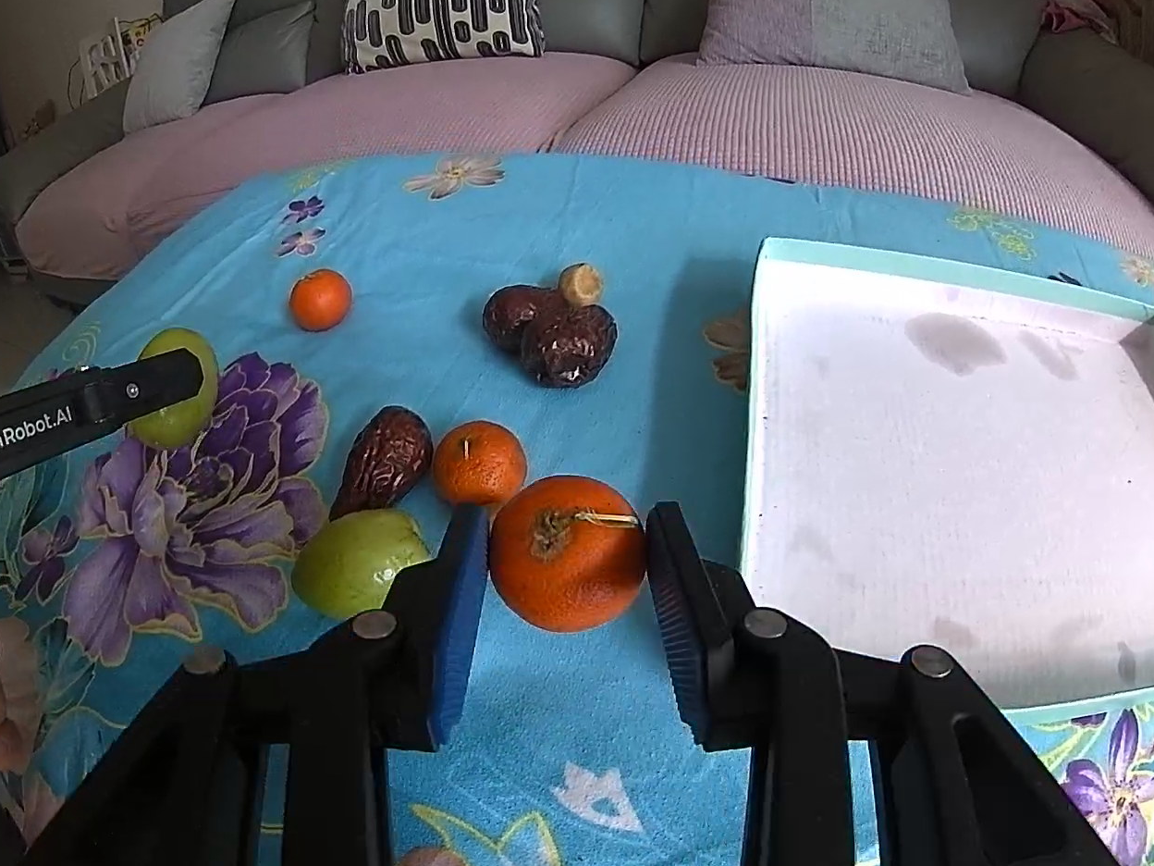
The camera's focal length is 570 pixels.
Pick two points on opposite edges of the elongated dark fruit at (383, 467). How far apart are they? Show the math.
Actual size ≈ 3.0 cm
Opposite edges: (348, 456), (420, 480)
Size in pixels = √((420 - 348)² + (480 - 456)²) = 76 px
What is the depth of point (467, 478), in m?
0.20
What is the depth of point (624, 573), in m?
0.11
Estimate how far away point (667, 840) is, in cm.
11.5
